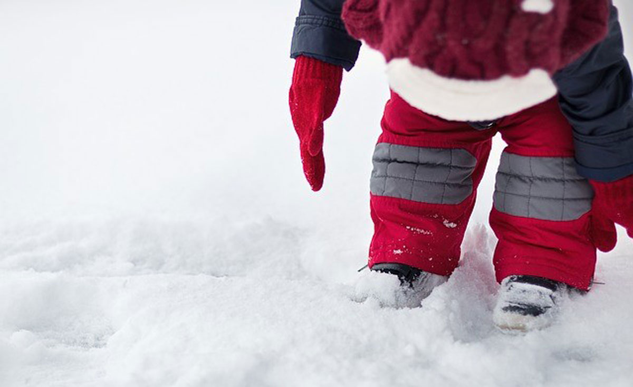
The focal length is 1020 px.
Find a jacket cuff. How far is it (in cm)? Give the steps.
Location: (324, 41)
Endpoints: (294, 29), (357, 54)
Span in the image = √((357 - 294)² + (54 - 29)²) = 68 px
Real span ≈ 9.1 cm
Distance from the camera = focal length × real span / span in the image = 1020 × 9.1 / 68 = 136.5 cm
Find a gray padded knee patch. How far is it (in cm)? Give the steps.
Location: (423, 174)
Endpoints: (373, 169), (471, 178)
Span in the image = √((471 - 373)² + (178 - 169)²) = 98 px
Real span ≈ 14.0 cm
Distance from the camera = focal length × real span / span in the image = 1020 × 14.0 / 98 = 145.7 cm
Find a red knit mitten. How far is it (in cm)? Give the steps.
Location: (313, 111)
Endpoints: (313, 189), (315, 59)
Span in the image = √((315 - 313)² + (189 - 59)²) = 130 px
Real span ≈ 17.8 cm
Distance from the camera = focal length × real span / span in the image = 1020 × 17.8 / 130 = 139.7 cm
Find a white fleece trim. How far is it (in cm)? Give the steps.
Location: (468, 92)
Endpoints: (390, 86), (553, 96)
Span in the image = √((553 - 390)² + (96 - 86)²) = 163 px
Real span ≈ 16.8 cm
Distance from the camera = focal length × real span / span in the image = 1020 × 16.8 / 163 = 105.1 cm
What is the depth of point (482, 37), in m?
1.017
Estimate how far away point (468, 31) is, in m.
1.019
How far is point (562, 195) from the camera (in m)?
1.407
